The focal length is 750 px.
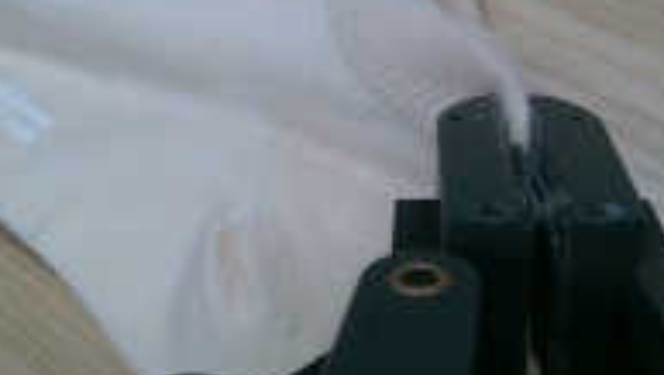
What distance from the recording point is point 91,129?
14.0 cm

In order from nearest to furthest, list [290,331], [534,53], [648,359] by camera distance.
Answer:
[648,359], [290,331], [534,53]

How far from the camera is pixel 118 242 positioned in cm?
11.8

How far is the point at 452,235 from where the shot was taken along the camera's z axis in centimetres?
7.5

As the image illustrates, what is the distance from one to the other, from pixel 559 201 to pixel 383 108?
0.036m

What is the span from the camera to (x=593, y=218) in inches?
2.81

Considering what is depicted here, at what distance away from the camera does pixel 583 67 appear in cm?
11.8

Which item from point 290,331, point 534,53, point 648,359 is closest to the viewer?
point 648,359

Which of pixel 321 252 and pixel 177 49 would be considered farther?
pixel 177 49

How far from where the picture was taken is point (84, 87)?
14.9 cm

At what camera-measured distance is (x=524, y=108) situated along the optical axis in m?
0.095

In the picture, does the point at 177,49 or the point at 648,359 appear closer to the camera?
the point at 648,359

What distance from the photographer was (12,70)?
0.528 ft

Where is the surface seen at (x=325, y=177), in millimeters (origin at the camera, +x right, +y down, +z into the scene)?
(-1, -2, 111)

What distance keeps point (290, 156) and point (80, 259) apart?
35 millimetres

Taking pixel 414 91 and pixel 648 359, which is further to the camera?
pixel 414 91

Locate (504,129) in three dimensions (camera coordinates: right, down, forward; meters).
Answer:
(0.022, -0.007, 0.092)

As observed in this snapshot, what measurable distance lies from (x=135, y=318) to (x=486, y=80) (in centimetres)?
5.7

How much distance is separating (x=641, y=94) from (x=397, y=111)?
1.59 inches

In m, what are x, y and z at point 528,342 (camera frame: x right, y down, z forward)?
(0.022, 0.017, 0.083)

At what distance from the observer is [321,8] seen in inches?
4.61

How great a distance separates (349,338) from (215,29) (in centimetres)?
7.4
